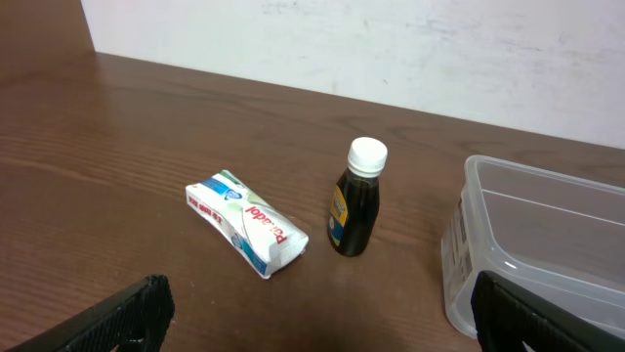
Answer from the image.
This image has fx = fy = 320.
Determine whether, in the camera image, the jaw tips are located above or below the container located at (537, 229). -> below
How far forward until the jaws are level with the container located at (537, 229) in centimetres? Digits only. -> 18.1
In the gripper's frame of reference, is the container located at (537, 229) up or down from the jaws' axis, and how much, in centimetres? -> down by 10.7
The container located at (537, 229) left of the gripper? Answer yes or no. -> no
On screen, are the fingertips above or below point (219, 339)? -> above
